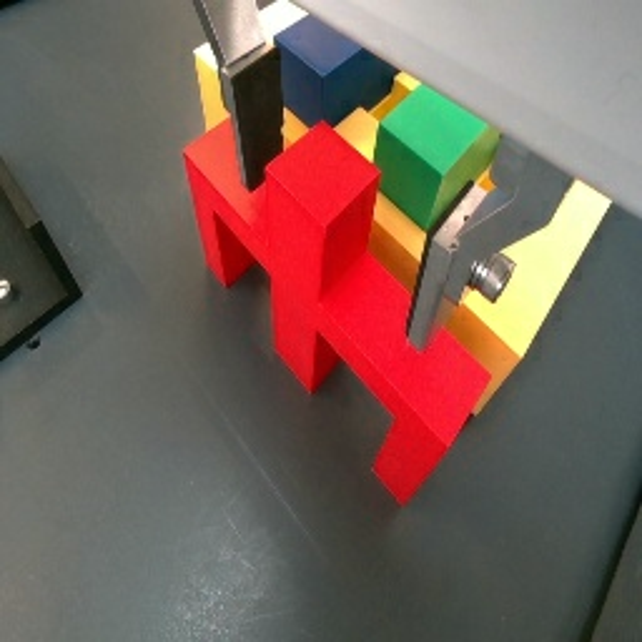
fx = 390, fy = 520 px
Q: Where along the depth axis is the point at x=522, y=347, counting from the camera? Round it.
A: 7 in.
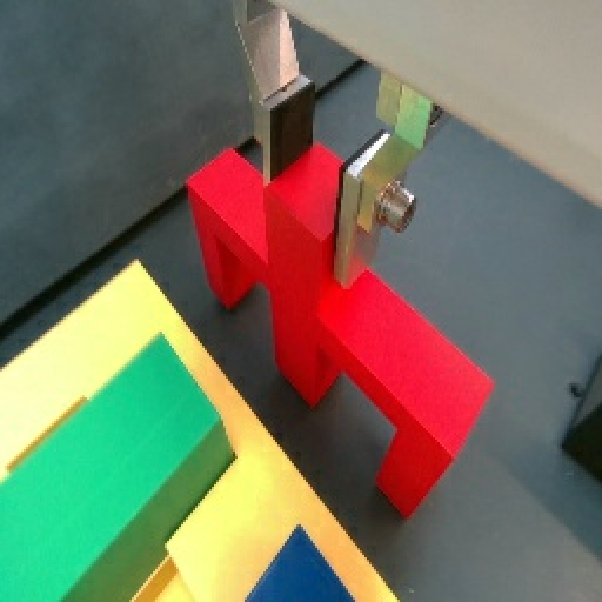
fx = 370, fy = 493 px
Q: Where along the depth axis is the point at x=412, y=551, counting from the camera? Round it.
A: 7 in.
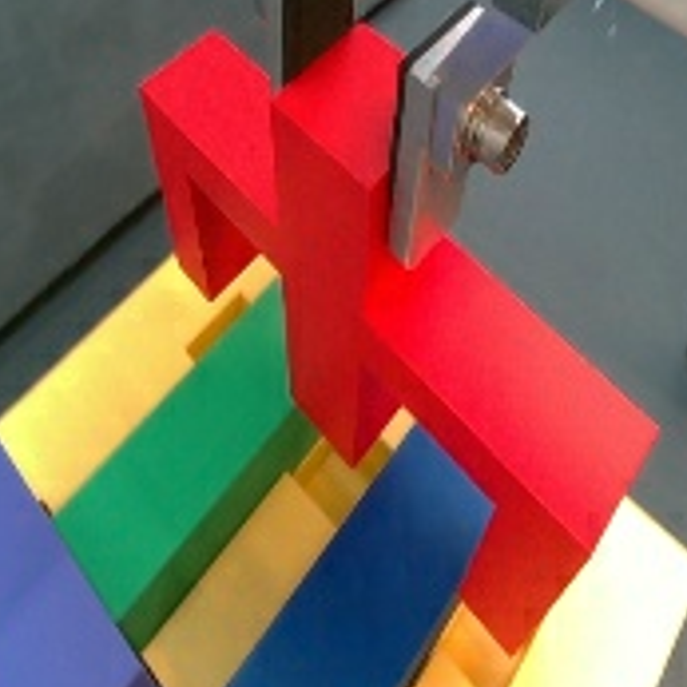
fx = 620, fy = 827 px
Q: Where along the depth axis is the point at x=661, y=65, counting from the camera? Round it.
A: 17 in.
